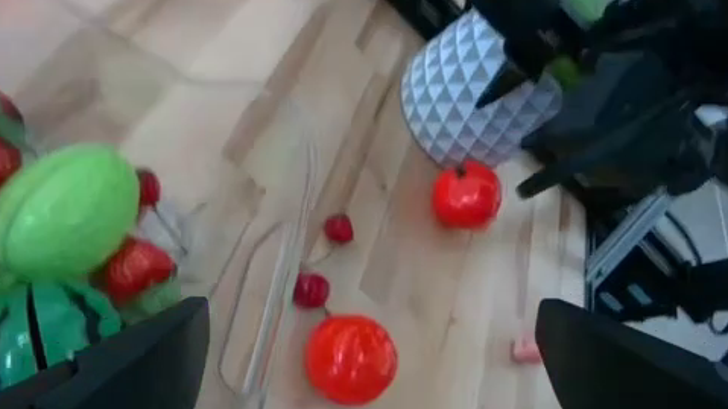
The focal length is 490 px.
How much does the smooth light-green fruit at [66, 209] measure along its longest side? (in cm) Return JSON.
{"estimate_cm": 6.9}
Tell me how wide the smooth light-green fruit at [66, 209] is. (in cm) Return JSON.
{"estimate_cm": 4.9}
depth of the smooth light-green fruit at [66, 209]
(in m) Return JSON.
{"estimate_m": 0.202}
